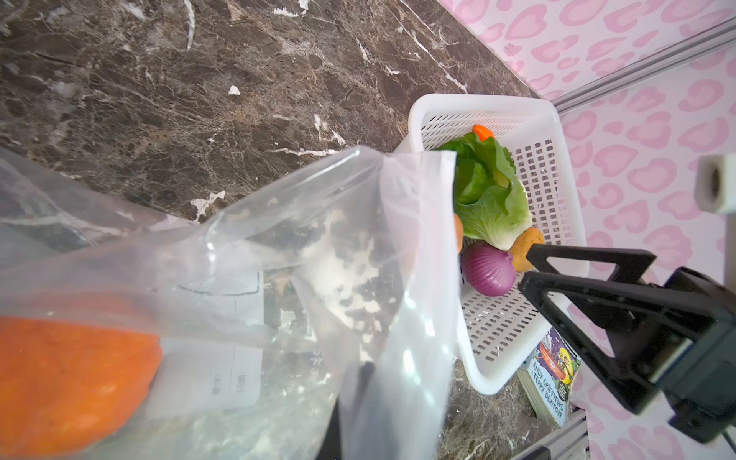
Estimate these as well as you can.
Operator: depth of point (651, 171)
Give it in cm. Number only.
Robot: 56.8
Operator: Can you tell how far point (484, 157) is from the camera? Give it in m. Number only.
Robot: 0.280
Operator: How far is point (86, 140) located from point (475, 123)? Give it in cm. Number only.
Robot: 36.8
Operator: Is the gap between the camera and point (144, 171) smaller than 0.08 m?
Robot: No.
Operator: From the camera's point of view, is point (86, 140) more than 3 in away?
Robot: Yes.
